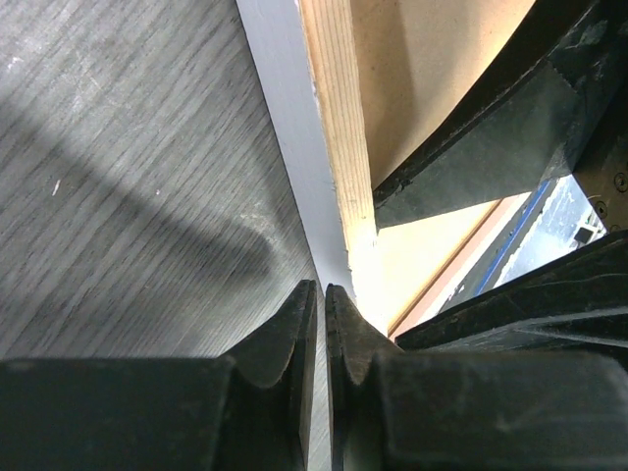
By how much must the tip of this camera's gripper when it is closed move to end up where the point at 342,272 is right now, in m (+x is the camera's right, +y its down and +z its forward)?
(0.009, -0.006, 0.002)

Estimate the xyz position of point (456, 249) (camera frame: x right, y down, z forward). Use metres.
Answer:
(0.085, 0.008, 0.249)

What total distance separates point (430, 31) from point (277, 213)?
3.16 inches

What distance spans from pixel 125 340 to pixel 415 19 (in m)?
0.129

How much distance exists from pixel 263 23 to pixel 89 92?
3.9cm

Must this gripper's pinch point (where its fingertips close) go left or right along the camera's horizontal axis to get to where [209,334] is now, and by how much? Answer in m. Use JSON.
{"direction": "left", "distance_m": 0.035}

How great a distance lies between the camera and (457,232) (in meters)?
0.240

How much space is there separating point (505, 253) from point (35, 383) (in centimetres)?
42.4

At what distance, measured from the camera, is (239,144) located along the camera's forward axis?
4.44 inches

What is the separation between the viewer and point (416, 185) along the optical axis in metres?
0.139

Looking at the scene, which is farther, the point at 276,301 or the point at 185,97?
the point at 276,301

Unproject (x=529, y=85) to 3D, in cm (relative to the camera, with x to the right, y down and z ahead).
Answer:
(5.8, -4.0, 11.2)

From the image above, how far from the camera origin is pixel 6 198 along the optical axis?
0.257 ft

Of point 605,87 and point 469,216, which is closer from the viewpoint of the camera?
point 605,87

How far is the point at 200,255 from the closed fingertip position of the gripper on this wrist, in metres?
0.046

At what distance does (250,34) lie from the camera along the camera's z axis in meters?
0.097

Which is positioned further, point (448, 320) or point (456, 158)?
point (456, 158)

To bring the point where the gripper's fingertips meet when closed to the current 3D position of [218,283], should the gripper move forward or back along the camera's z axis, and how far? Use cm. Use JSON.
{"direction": "back", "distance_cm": 1.9}

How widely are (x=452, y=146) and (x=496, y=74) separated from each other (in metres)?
0.023

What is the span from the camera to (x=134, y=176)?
9.5cm

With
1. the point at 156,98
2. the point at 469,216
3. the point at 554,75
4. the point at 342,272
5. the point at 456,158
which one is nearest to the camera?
the point at 156,98

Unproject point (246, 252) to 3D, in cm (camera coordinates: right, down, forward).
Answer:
(-2.1, 0.5, 13.4)

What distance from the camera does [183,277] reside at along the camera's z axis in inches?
4.68

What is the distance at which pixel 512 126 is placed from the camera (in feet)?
0.405

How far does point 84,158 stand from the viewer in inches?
3.36

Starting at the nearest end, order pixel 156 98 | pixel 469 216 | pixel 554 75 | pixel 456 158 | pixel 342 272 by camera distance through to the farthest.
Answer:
pixel 156 98 < pixel 554 75 < pixel 456 158 < pixel 342 272 < pixel 469 216

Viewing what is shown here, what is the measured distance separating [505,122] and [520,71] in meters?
0.015
